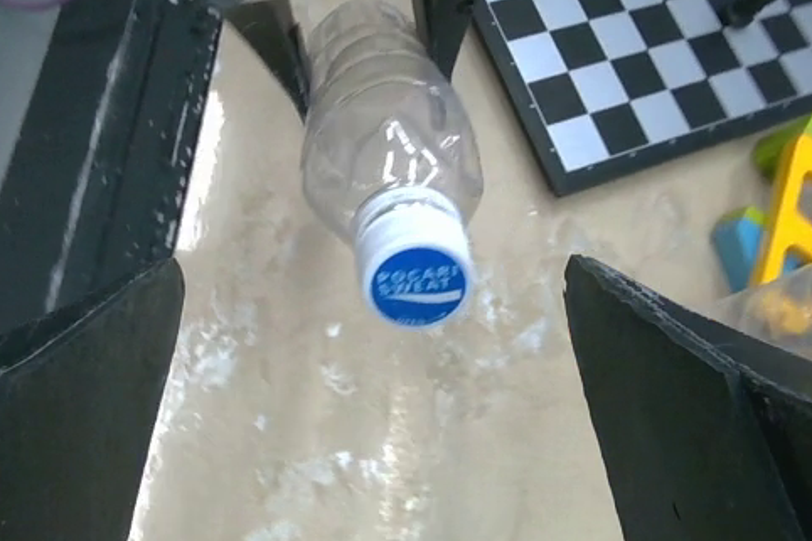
Input: Is the white cap at (411, 246) left or right of the gripper, and by how much?
Output: right 1 centimeter
Input: How far forward along the gripper's pointing direction does the bottle at (389, 150) sit relative to the gripper's fingertips?
Output: 5 centimeters
Input: At what distance from the camera does the white cap at (411, 246) appear?
Output: 16 centimeters
